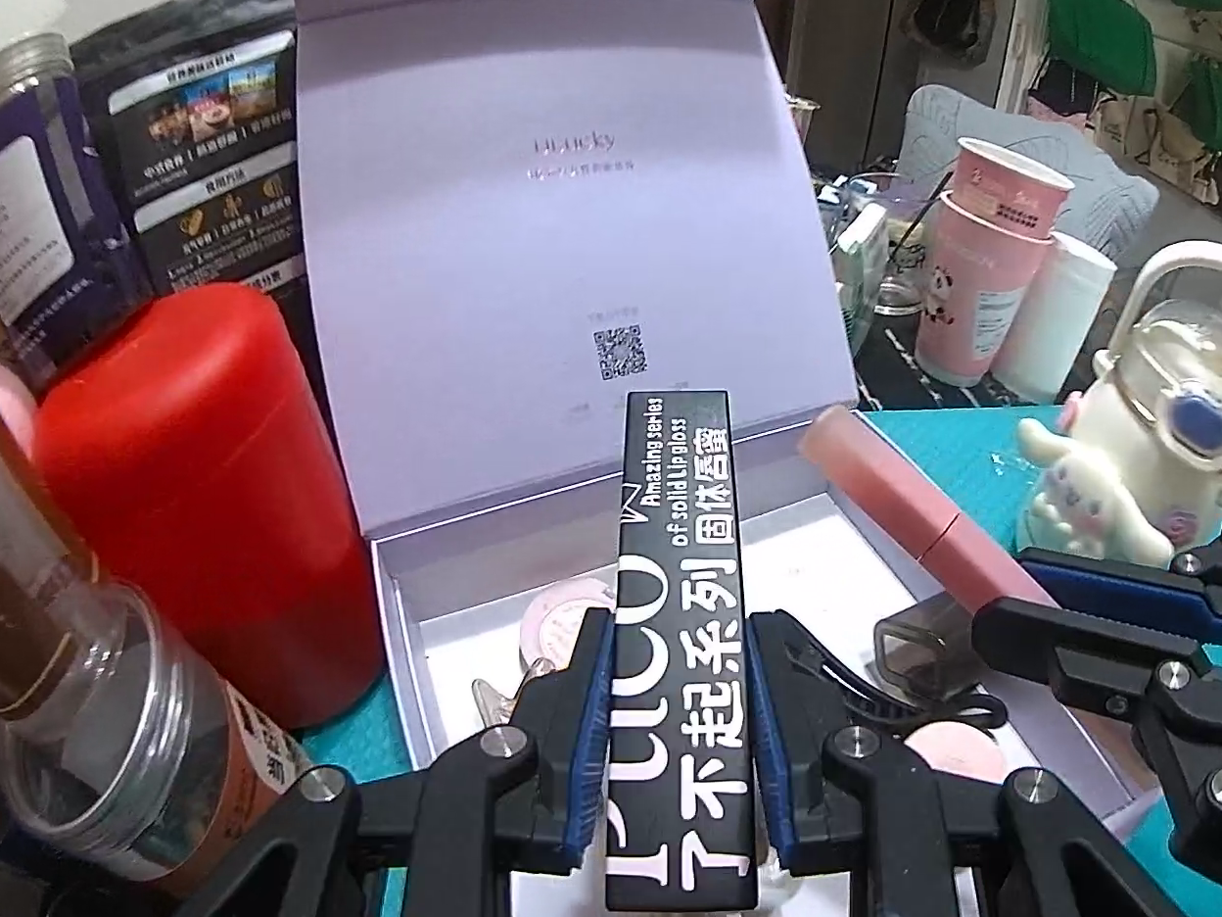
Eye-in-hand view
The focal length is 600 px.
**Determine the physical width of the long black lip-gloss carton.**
23 mm

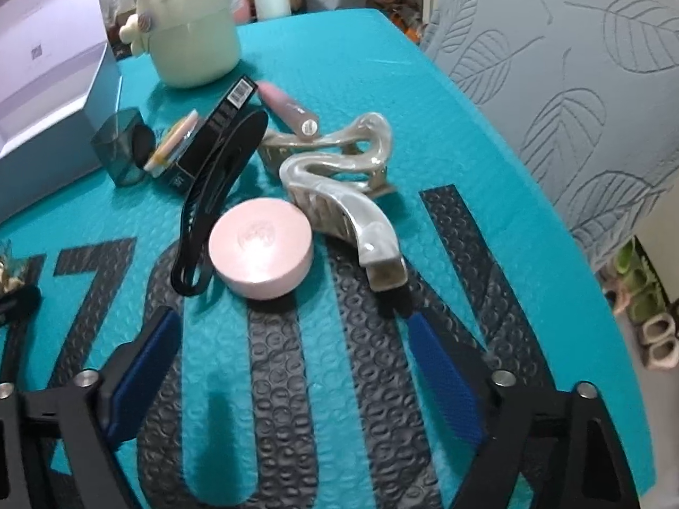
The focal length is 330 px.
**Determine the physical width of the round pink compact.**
48 mm

